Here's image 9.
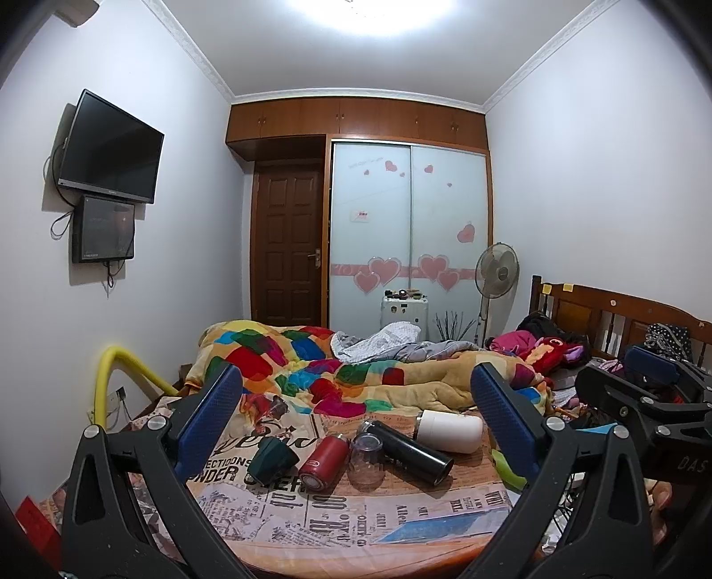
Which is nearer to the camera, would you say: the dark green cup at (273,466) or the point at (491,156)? dark green cup at (273,466)
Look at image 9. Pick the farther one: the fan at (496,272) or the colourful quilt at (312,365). fan
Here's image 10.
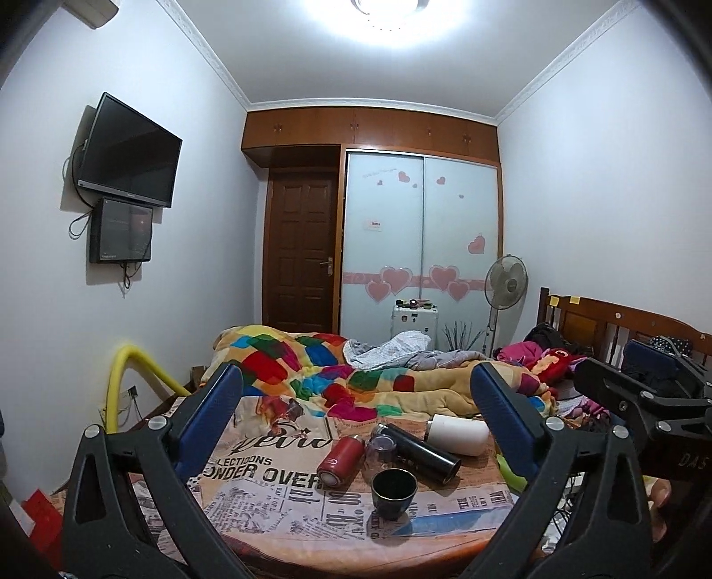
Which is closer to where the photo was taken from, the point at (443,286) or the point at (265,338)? point at (265,338)
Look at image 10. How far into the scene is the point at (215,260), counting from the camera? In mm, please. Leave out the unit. 2082
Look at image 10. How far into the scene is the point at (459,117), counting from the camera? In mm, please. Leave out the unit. 2216
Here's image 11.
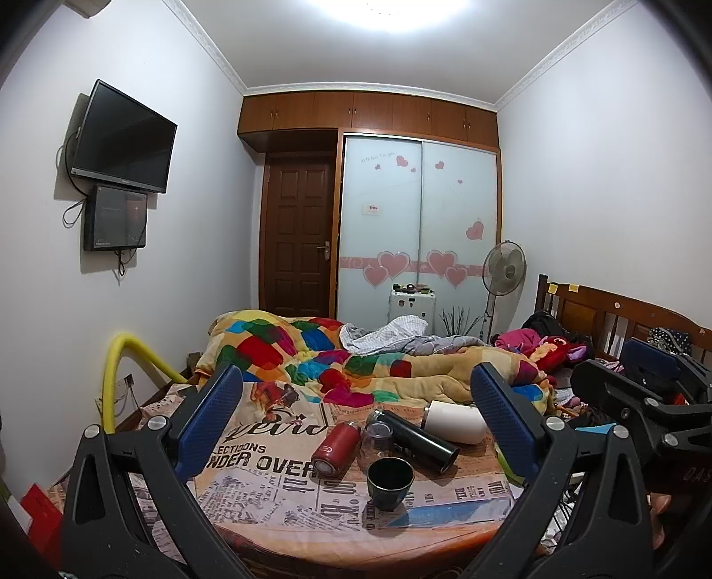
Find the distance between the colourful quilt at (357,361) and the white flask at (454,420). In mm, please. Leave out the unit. 610
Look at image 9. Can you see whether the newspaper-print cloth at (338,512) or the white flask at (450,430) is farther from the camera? white flask
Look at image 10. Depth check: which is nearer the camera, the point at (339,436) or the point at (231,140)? point at (339,436)
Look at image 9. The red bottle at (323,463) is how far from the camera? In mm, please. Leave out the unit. 397
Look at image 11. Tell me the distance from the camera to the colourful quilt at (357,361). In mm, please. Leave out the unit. 1066
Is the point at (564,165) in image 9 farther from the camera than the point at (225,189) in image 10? No.
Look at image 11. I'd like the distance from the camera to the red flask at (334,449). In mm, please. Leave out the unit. 429
